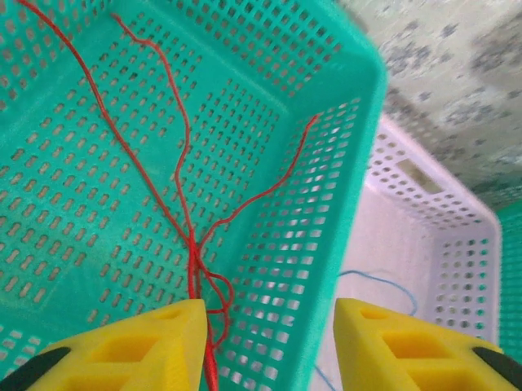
Sideways move to line up with the teal basket at (93, 257), please. Use centimeters. A rough figure will do.
left: 13
